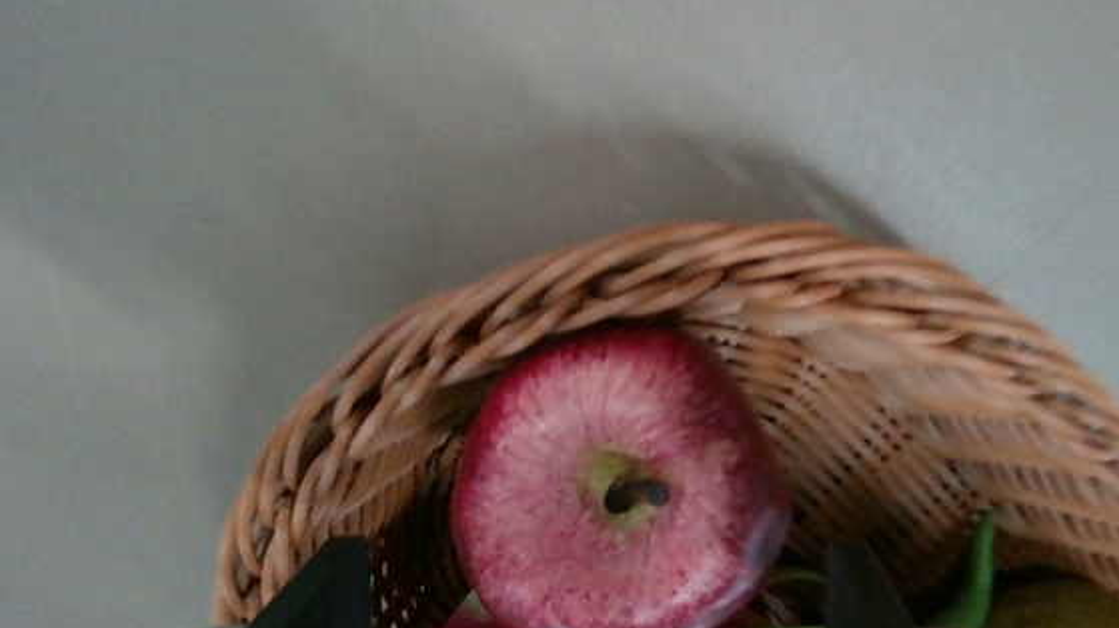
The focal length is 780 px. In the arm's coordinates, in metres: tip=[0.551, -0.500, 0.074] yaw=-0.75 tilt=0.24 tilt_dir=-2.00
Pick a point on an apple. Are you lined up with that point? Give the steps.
Apple: pixel (617, 493)
Going straight down, the gripper lands at: (598, 583)
Gap right in the picture ≈ 0.004 m
Gap up in the picture ≈ 0.025 m
Picture right, in the arm's axes = (cos(yaw), sin(yaw)) = (cos(-0.75), sin(-0.75)) = (0.732, -0.682)
Picture up, in the arm's axes = (-sin(yaw), cos(yaw)) = (0.682, 0.732)
Move = gap right * picture right + gap up * picture up = 0.004 * (0.732, -0.682) + 0.025 * (0.682, 0.732) = (0.020, 0.016) m
Goal = tip + move = (0.551, -0.500) + (0.020, 0.016) = (0.571, -0.484) m
Length of the move = sqrt(0.020^2 + 0.016^2) = 0.026 m
Lined up (within 0.02 m)? 0.026 >= 0.02, so no
